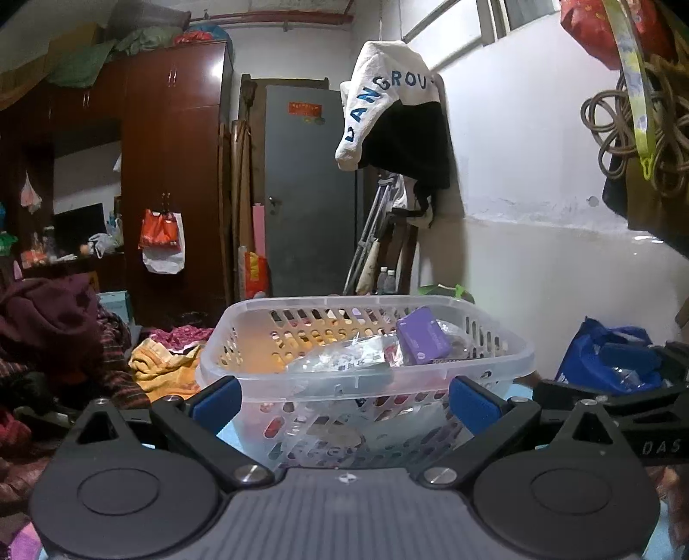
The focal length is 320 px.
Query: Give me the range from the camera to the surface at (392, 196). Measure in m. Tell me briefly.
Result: Looks like 1.56 m.
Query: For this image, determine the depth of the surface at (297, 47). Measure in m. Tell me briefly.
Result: About 2.22 m from the camera.
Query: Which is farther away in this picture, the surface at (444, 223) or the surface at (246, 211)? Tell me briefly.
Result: The surface at (246, 211) is the farther one.
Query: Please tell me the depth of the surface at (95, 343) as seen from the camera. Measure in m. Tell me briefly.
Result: Close to 0.66 m.
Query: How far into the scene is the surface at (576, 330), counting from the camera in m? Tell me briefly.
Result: The depth is 0.67 m.
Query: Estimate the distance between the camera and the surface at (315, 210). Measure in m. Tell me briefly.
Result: 2.56 m or so.
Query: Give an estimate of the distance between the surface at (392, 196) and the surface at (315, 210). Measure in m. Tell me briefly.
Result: 1.14 m or so.
